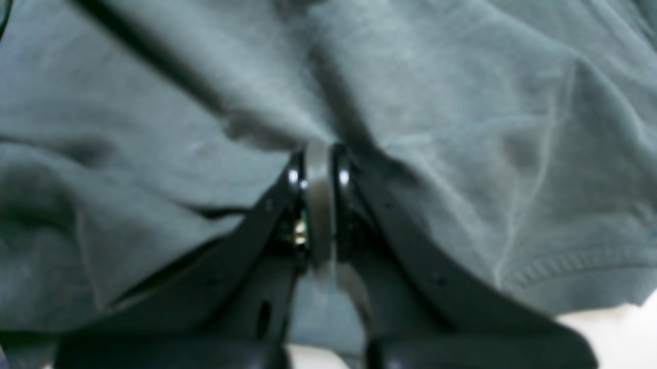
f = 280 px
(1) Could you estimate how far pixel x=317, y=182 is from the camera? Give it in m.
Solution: Roughly 0.092 metres.
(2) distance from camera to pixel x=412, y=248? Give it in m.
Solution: Roughly 0.067 metres from the viewpoint.
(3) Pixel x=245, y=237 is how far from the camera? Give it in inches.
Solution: I'd estimate 2.8 inches.
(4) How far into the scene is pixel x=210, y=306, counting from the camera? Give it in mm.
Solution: Close to 52 millimetres.
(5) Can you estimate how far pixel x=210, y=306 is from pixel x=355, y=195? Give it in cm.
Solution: approx 5.3 centimetres
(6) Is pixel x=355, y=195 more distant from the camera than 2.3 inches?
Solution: Yes.
